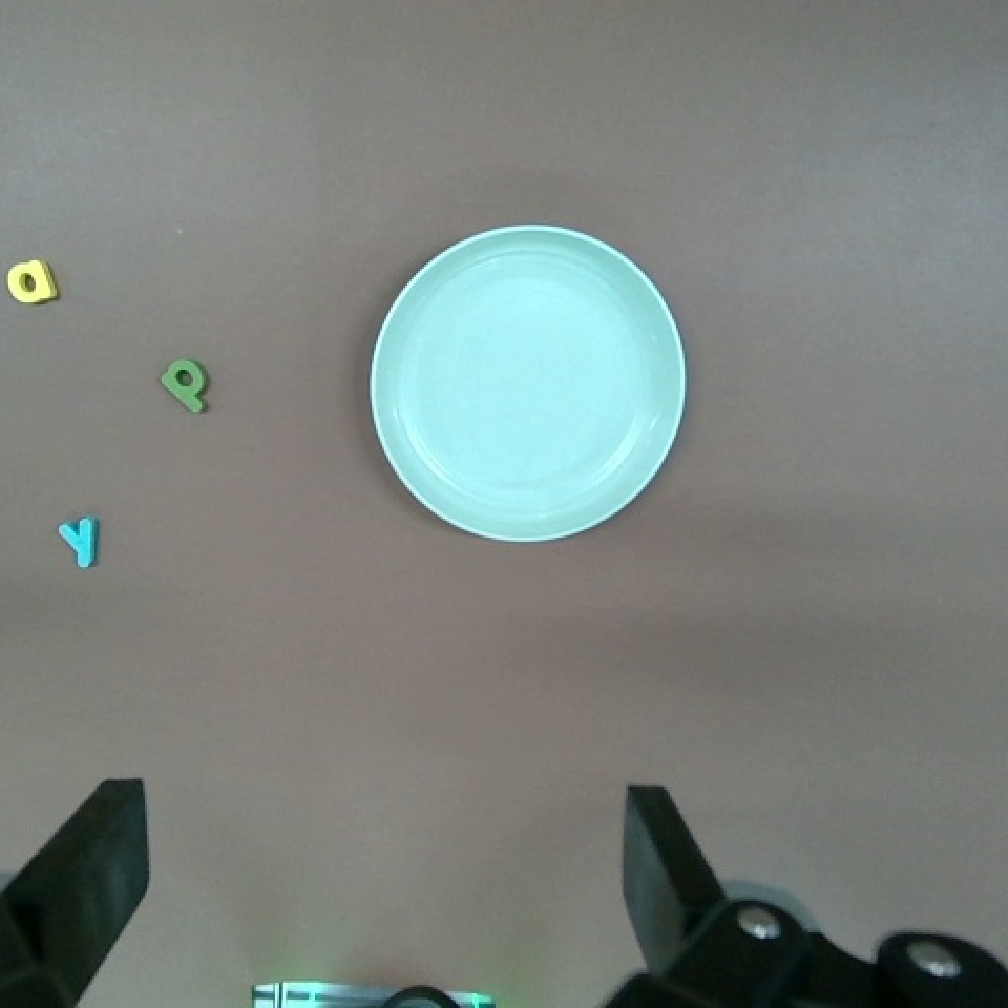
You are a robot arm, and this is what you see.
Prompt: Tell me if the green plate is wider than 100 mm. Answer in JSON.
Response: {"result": true}

